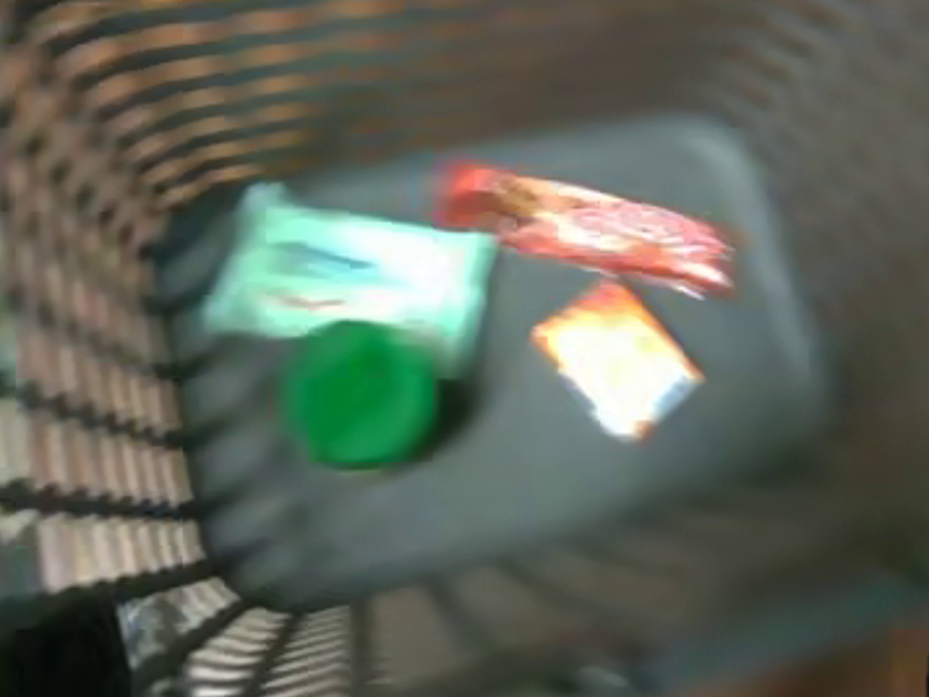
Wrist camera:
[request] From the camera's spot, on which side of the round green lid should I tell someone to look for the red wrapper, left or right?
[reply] right
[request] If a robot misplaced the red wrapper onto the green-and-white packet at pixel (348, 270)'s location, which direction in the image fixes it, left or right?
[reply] right
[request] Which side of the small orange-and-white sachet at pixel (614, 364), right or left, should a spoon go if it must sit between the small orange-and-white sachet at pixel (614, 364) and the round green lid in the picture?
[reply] left
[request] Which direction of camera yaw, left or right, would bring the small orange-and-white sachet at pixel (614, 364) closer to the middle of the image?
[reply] right
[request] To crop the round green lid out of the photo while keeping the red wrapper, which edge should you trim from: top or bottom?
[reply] bottom
